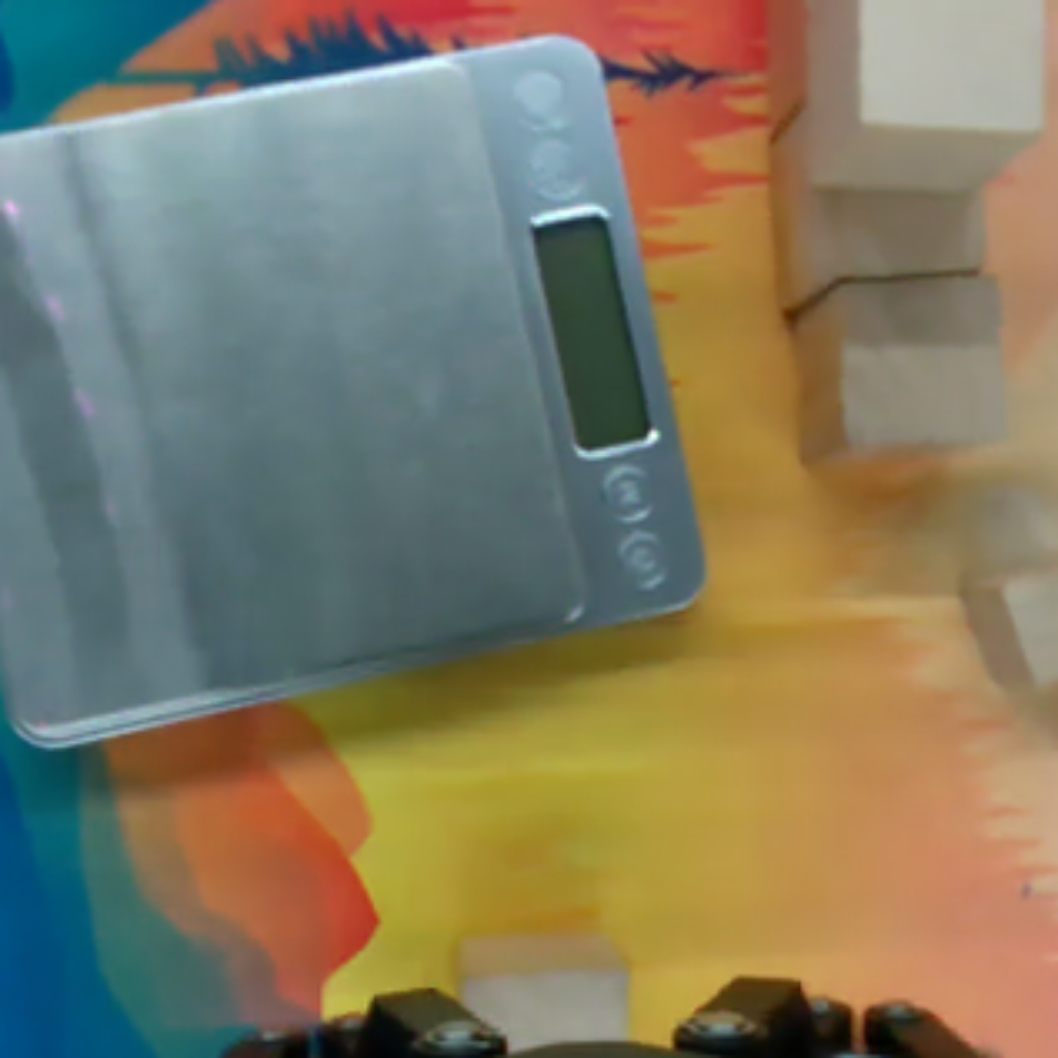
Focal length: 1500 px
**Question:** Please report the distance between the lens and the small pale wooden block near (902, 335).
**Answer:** 26.7 cm.

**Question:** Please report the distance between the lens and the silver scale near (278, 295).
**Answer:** 26.7 cm.

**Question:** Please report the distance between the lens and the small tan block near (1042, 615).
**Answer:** 28.6 cm.

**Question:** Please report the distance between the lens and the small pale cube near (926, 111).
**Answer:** 23.5 cm.

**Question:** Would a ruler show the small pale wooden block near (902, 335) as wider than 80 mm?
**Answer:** Nope.

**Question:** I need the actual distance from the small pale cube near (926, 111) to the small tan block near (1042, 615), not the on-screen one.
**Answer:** 9.9 cm.

